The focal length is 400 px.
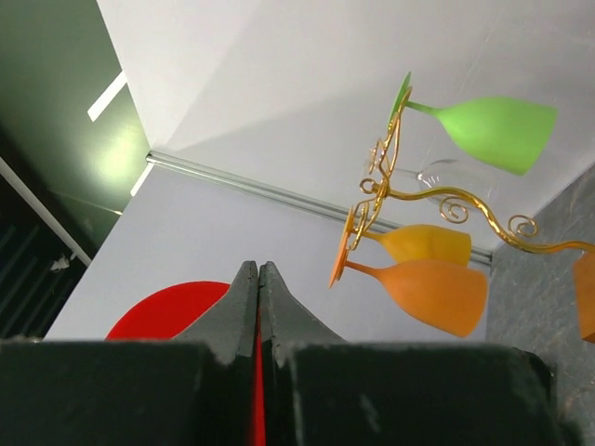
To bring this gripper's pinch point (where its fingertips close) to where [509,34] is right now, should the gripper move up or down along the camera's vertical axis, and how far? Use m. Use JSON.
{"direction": "up", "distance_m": 0.282}

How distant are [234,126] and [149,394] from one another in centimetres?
94.2

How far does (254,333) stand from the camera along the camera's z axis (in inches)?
3.33

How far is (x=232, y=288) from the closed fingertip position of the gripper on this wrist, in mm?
38

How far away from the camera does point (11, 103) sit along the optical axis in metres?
1.534

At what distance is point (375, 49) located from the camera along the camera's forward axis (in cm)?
66.7

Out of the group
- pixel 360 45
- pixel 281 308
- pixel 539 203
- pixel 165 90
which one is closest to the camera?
pixel 281 308

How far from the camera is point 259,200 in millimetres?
1090

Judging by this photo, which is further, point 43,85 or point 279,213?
point 43,85

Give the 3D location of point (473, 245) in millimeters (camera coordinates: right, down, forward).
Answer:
(433, 57, 1032)

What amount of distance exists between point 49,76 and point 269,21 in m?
1.164

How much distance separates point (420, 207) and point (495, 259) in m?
0.200

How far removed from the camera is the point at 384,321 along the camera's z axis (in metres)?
0.955

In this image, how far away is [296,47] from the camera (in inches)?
27.83

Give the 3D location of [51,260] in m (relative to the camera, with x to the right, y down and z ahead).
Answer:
(-1.559, 0.239, 2.412)

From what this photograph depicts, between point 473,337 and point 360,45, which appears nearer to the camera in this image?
point 360,45

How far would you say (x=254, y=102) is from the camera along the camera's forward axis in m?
0.848

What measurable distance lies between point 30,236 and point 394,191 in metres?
2.351

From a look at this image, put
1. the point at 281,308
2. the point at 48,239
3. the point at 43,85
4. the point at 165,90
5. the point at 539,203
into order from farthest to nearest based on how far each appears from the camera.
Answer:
the point at 48,239
the point at 43,85
the point at 165,90
the point at 539,203
the point at 281,308

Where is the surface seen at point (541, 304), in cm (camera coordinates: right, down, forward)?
(40.5, 13.6, 70.1)

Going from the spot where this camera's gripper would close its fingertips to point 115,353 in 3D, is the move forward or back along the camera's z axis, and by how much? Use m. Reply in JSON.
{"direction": "back", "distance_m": 0.116}

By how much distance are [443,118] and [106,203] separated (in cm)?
197.8

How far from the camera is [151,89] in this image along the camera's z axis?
906 millimetres

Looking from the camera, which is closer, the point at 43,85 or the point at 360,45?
the point at 360,45

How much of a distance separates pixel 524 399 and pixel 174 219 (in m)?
1.070

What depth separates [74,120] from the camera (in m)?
1.590

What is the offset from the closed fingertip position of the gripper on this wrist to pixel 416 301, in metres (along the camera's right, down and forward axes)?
(0.150, 0.073, 0.326)
